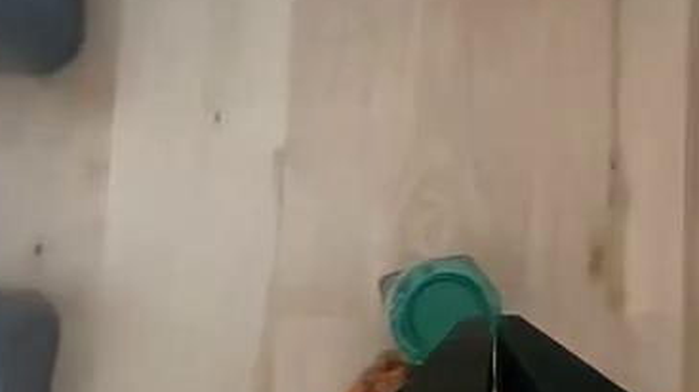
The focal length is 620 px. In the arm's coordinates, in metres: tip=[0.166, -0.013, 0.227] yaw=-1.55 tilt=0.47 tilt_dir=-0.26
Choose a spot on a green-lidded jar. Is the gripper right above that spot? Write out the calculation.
Green-lidded jar: at (439, 294)
Where the gripper would land: (416, 326)
Offset right in the picture ≈ 0.009 m
Offset up in the picture ≈ 0.013 m
Picture right, in the arm's axes = (cos(yaw), sin(yaw)) = (cos(-1.55), sin(-1.55)) = (0.021, -1.000)
Picture up, in the arm's axes = (-sin(yaw), cos(yaw)) = (1.000, 0.021)
Move = offset right × picture right + offset up × picture up = 0.009 × (0.021, -1.000) + 0.013 × (1.000, 0.021) = (0.013, -0.009) m
New position = tip + move = (0.166, -0.013) + (0.013, -0.009) = (0.179, -0.022) m
Length of the move = √(0.013² + (-0.009)²) = 0.016 m
Lined up (within 0.02 m)? 0.016 < 0.02, so yes
